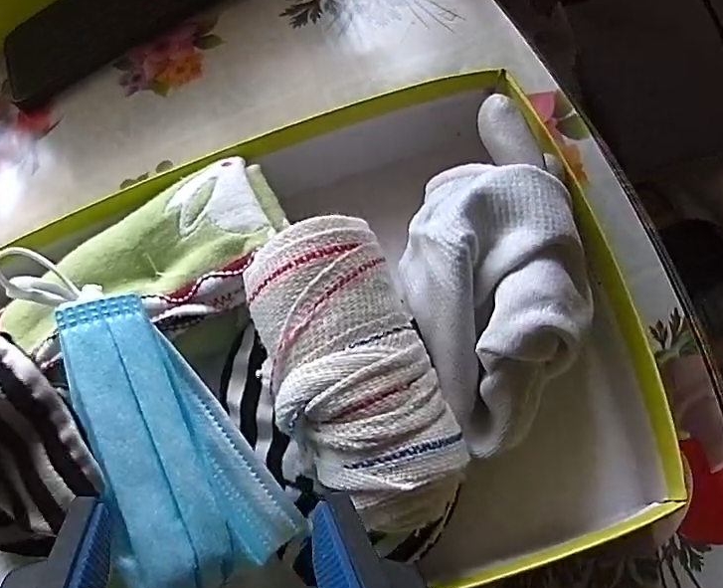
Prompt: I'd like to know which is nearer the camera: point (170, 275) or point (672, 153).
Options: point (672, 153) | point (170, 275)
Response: point (170, 275)

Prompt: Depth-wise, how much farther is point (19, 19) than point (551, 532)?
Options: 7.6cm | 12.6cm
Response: 12.6cm

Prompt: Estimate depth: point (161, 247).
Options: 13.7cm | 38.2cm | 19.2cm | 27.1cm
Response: 19.2cm

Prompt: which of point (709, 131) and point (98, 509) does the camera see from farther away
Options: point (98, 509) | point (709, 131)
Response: point (709, 131)

